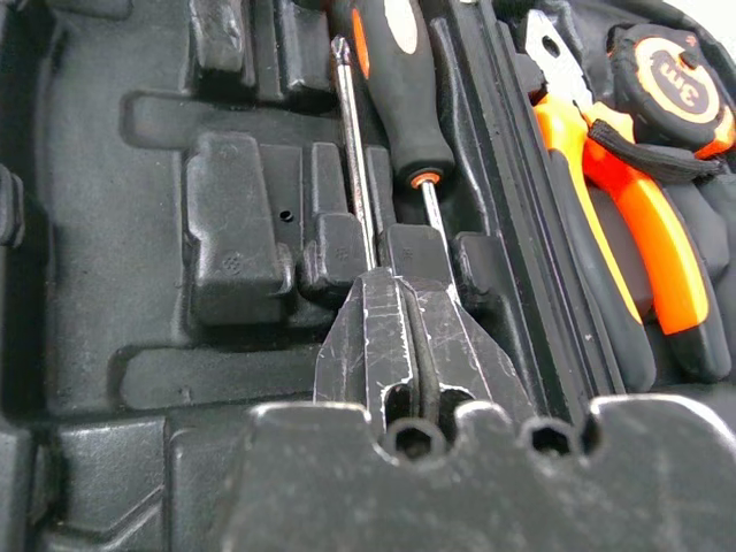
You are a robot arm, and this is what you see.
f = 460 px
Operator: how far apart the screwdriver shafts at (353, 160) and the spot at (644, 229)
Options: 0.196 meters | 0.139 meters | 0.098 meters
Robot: 0.098 meters
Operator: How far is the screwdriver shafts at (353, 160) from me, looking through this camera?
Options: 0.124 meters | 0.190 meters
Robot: 0.124 meters
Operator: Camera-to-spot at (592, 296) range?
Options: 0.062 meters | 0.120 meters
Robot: 0.120 meters
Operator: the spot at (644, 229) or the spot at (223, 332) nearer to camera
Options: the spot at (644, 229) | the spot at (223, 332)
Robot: the spot at (223, 332)
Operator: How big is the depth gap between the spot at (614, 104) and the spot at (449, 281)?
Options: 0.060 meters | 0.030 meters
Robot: 0.060 meters
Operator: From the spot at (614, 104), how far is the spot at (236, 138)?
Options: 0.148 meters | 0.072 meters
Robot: 0.148 meters
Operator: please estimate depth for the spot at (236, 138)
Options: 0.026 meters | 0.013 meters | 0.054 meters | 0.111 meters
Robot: 0.111 meters
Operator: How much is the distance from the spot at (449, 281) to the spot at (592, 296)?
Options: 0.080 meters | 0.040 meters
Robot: 0.040 meters
